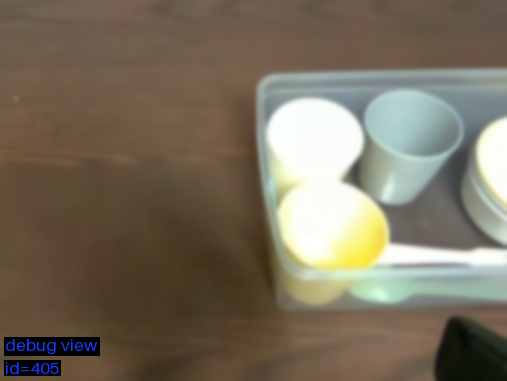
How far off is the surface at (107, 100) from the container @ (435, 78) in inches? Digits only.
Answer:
12.7
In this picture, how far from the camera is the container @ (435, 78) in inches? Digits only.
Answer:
16.6
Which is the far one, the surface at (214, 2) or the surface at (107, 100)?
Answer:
surface at (214, 2)
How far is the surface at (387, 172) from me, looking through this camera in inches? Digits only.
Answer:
15.9
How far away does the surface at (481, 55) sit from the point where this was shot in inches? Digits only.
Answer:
23.2
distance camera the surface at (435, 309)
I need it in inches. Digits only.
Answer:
16.1
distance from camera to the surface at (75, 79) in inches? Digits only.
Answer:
20.3
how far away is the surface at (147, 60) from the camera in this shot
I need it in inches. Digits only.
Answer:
21.3
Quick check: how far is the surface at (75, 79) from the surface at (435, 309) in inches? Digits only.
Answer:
16.8
